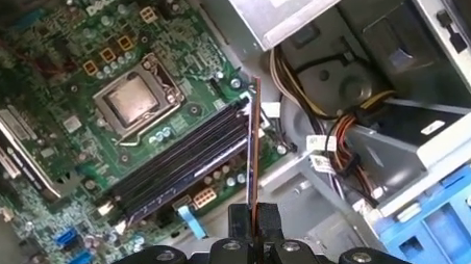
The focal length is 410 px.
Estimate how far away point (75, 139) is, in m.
0.364
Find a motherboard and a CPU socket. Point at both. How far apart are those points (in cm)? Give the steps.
Motherboard: pixel (93, 113), depth ≈ 36.2 cm
CPU socket: pixel (144, 95), depth ≈ 35.8 cm
Difference across the image ≈ 4.9 cm
Depth difference = 36.2 - 35.8 = 0.4 cm
Straight-line distance = √(difference across the image² + depth difference²) = √(4.9² + 0.4²) = 4.9 cm
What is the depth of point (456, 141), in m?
0.227
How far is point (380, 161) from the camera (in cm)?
31.0
